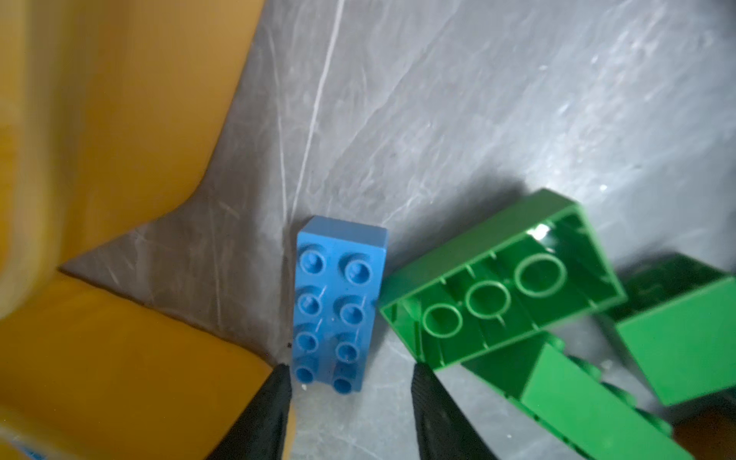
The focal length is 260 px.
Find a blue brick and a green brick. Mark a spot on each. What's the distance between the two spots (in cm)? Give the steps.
Blue brick: at (341, 250), depth ≈ 8.8 cm
Green brick: at (522, 273), depth ≈ 8.2 cm
Difference in the image plane ≈ 5.9 cm
Depth difference = 8.8 - 8.2 = 0.6 cm
Straight-line distance = sqrt(difference in the image plane^2 + depth difference^2) = sqrt(5.9^2 + 0.6^2) = 5.9 cm
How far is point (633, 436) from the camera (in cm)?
8.2
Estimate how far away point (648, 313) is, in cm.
8.1
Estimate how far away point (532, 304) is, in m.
0.083
